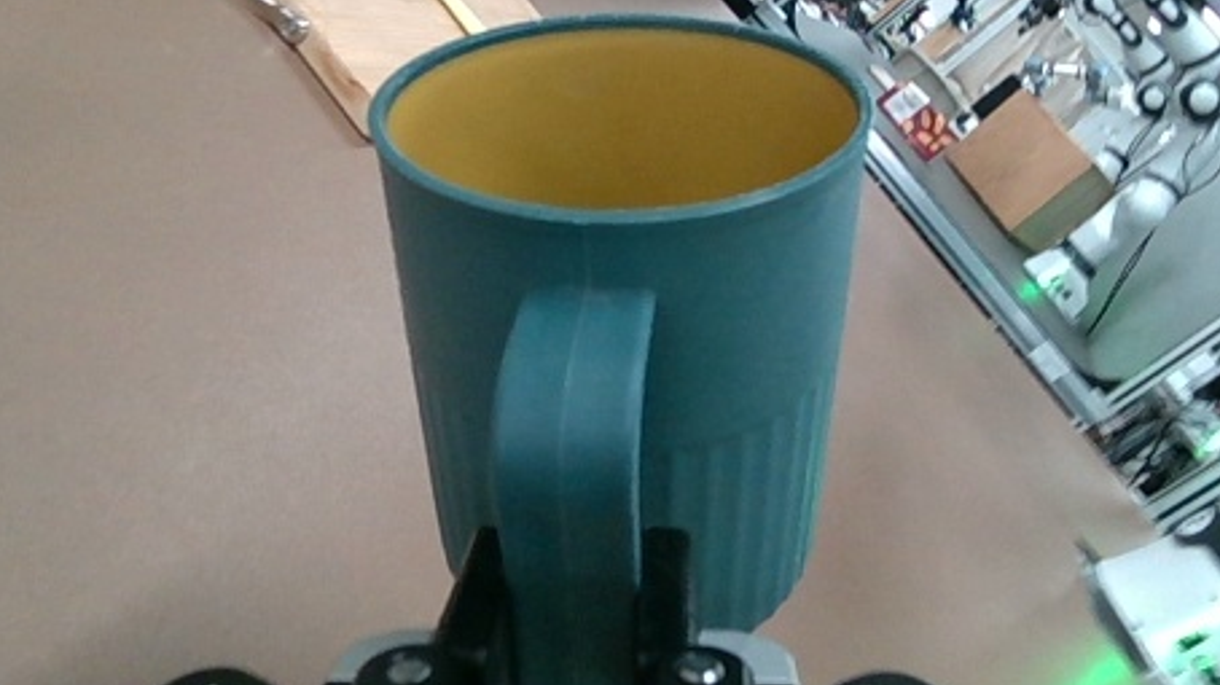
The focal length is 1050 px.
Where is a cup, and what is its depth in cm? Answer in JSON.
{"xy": [697, 235], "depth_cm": 12.9}
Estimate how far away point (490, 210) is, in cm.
13.2
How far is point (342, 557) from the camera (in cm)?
32.2
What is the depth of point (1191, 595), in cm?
98.2
